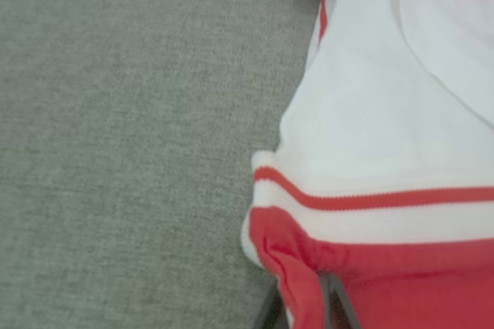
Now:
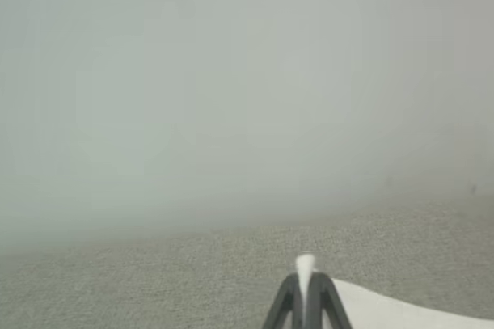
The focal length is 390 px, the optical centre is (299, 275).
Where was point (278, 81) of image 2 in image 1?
out of view
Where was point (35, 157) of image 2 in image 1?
out of view
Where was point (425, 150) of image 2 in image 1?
out of view
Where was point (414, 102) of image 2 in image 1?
out of view
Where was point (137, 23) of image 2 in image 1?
out of view
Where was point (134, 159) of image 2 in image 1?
out of view
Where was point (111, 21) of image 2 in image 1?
out of view
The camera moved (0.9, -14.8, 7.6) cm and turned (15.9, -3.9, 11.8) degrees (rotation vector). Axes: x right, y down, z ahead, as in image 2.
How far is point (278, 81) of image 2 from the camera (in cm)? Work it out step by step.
Same point in image 1: out of view, so can't triangulate
Estimated depth ≈ 29.6 cm
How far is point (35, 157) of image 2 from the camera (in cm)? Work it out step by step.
Same point in image 1: out of view, so can't triangulate
Estimated depth ≈ 31.8 cm
